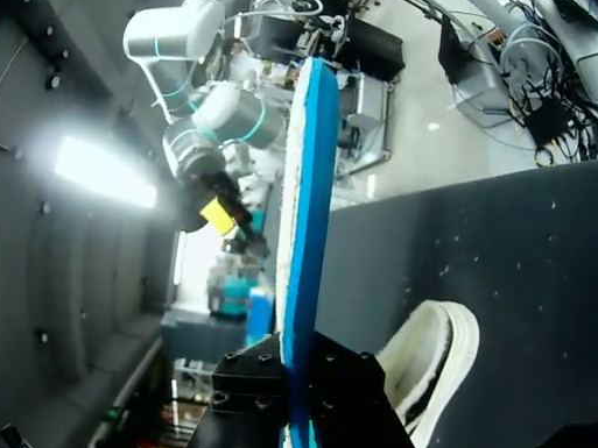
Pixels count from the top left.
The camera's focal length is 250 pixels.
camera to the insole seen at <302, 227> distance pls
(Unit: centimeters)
7 centimeters
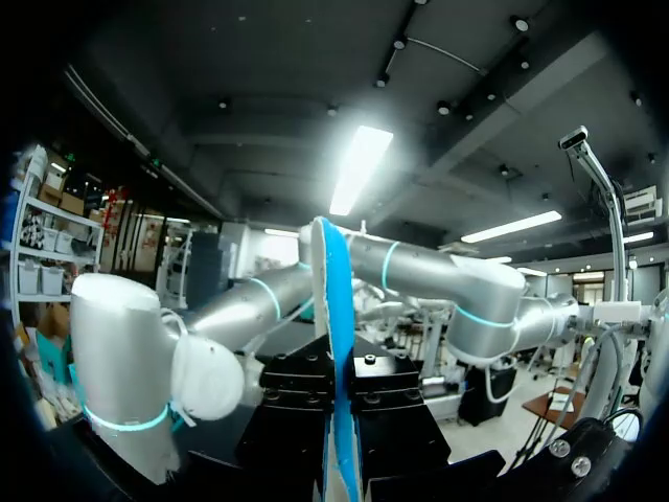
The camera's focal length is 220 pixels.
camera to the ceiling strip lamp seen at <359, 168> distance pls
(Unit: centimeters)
217 centimeters
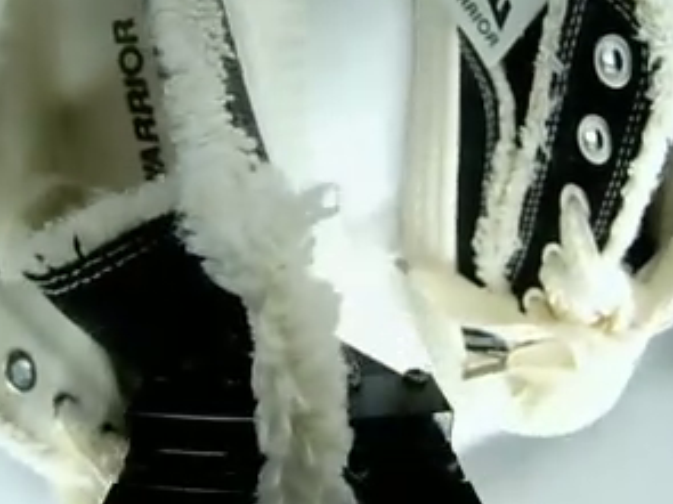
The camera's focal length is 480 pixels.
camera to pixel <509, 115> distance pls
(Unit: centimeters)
13 centimeters
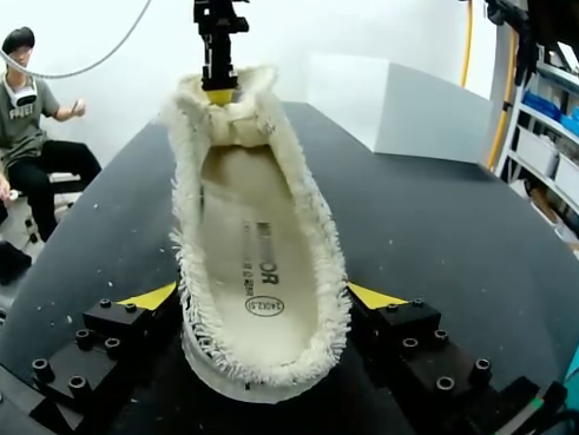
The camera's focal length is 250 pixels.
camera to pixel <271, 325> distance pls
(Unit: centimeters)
10 centimeters
